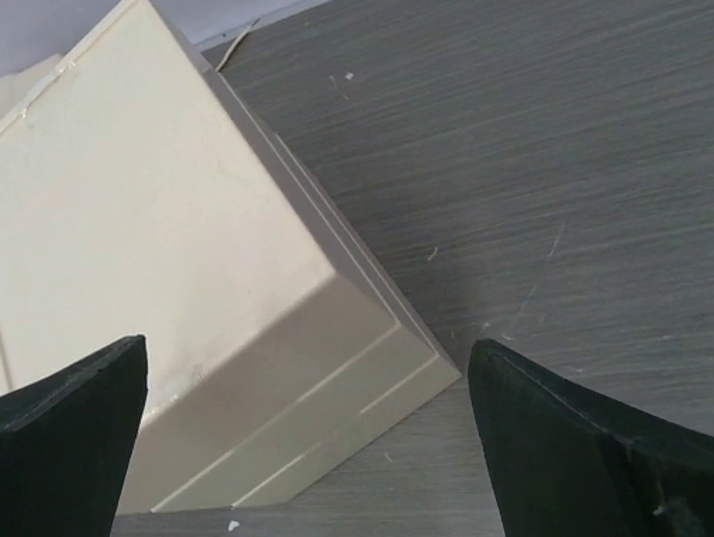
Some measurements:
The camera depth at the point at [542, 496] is 10.3 centimetres.
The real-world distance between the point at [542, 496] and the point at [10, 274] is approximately 27.4 centimetres.
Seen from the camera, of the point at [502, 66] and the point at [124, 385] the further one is the point at [502, 66].
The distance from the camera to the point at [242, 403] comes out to 23.9 centimetres.
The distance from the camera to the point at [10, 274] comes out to 27.1 centimetres.
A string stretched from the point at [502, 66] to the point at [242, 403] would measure 37.9 centimetres.
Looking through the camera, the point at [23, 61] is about 67.2 centimetres away.
